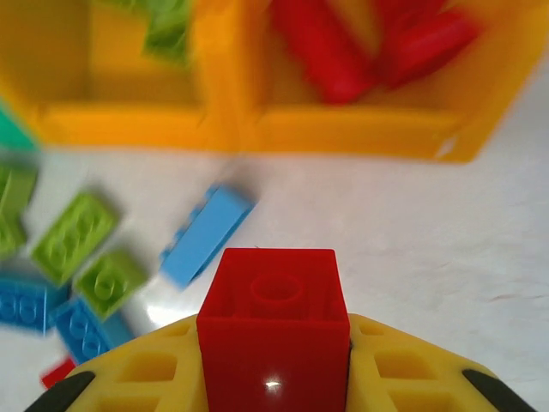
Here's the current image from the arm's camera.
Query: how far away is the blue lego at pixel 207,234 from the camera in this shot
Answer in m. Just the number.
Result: 0.191
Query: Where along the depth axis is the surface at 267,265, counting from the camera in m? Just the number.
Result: 0.083
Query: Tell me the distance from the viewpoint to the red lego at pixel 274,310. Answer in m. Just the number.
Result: 0.070
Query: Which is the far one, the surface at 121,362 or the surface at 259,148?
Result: surface at 259,148
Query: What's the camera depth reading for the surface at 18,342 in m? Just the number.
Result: 0.259
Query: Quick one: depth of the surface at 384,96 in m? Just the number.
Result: 0.195
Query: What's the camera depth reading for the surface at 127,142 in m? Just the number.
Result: 0.190
